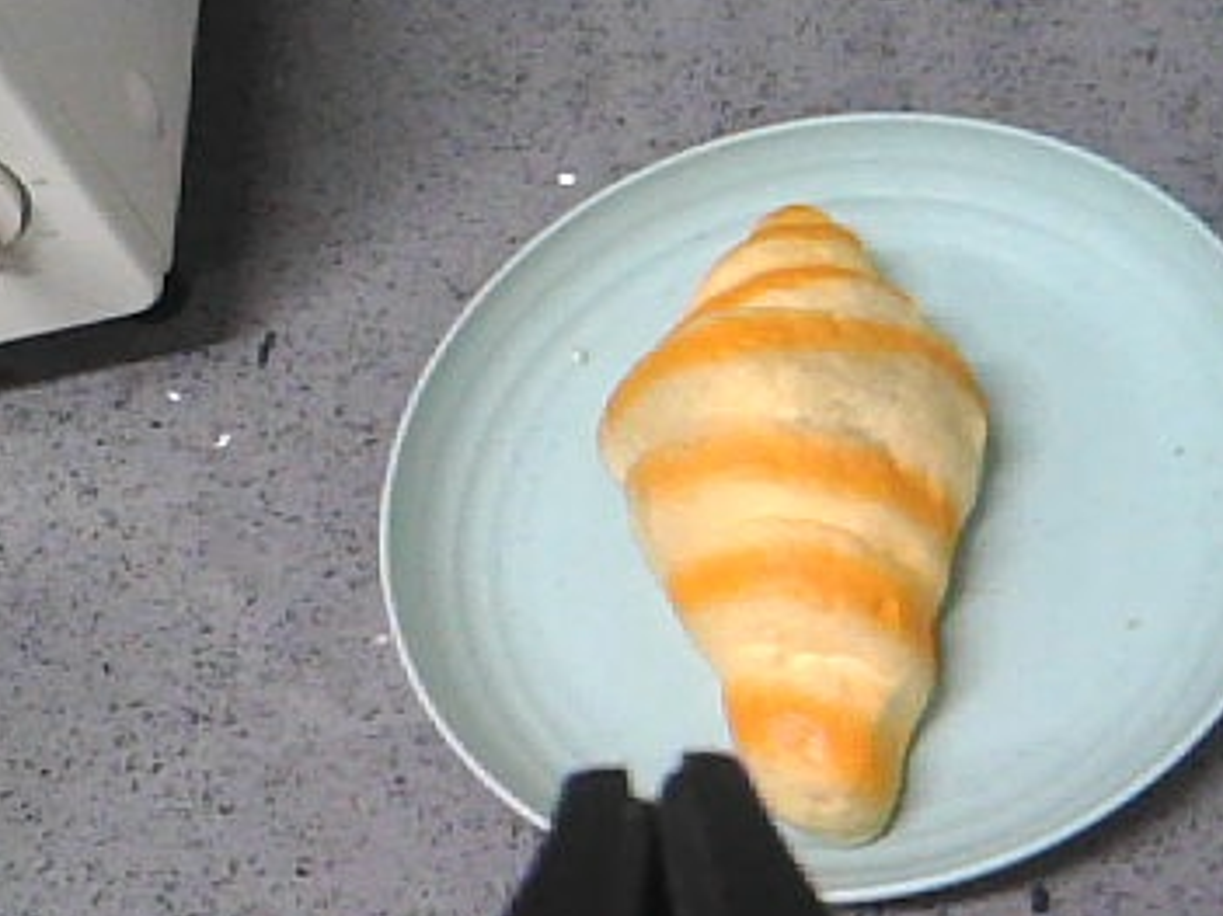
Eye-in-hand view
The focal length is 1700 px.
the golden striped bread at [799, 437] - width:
0.072 m
